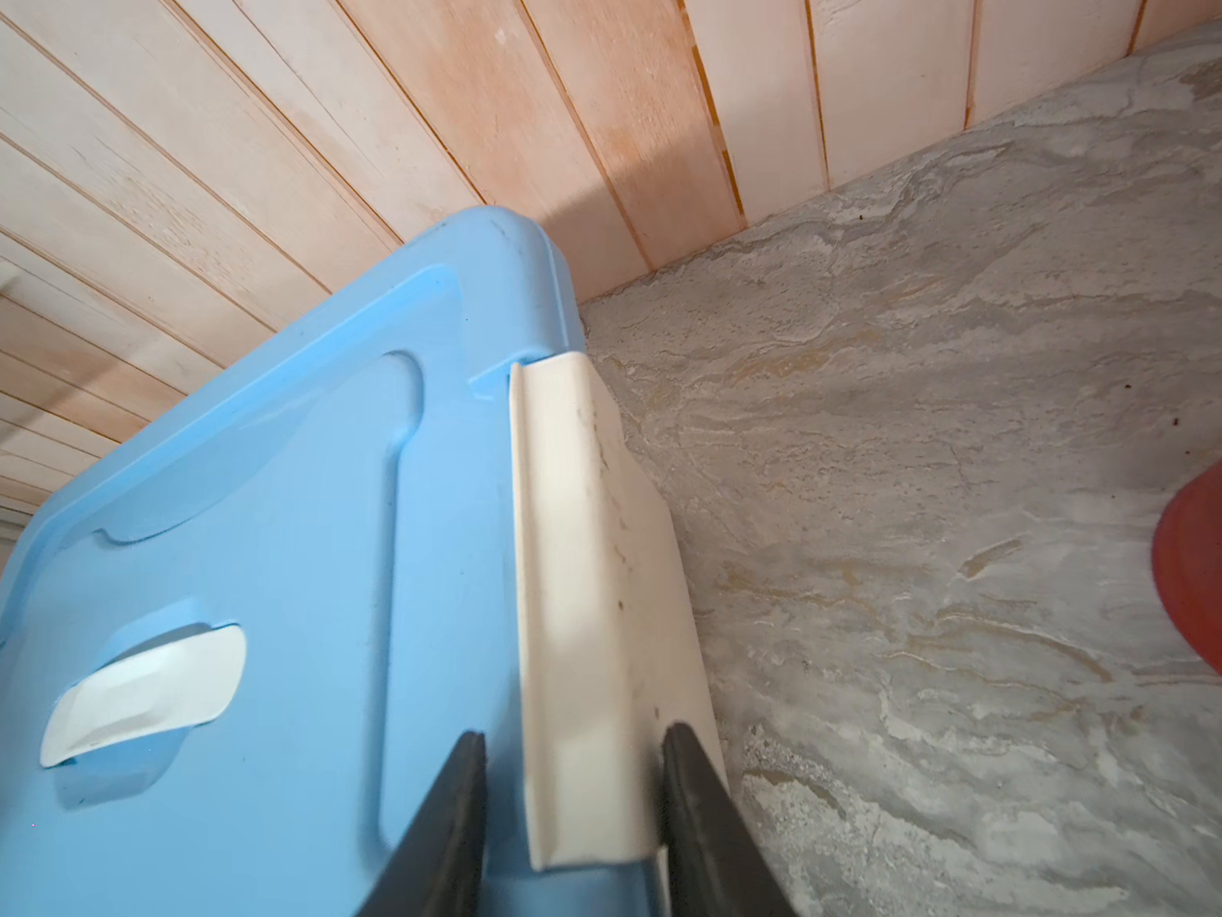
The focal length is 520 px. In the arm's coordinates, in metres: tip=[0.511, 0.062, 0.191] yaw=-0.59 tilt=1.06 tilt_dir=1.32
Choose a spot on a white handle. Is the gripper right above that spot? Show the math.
White handle: pixel (166, 688)
Spot straight below the gripper: (564, 758)
Gap right in the picture ≈ -0.134 m
Gap up in the picture ≈ 0.019 m
Picture right, in the arm's axes = (cos(yaw), sin(yaw)) = (cos(-0.59), sin(-0.59)) = (0.831, -0.556)
Picture up, in the arm's axes = (-sin(yaw), cos(yaw)) = (0.556, 0.831)
Move = gap right · picture right + gap up · picture up = -0.134 · (0.831, -0.556) + 0.019 · (0.556, 0.831) = (-0.101, 0.090) m
Goal = tip + move = (0.511, 0.062) + (-0.101, 0.090) = (0.410, 0.152) m
Distance to move = √((-0.101)² + 0.090²) = 0.135 m
Lined up (within 0.02 m)? 0.135 ≥ 0.02, so no
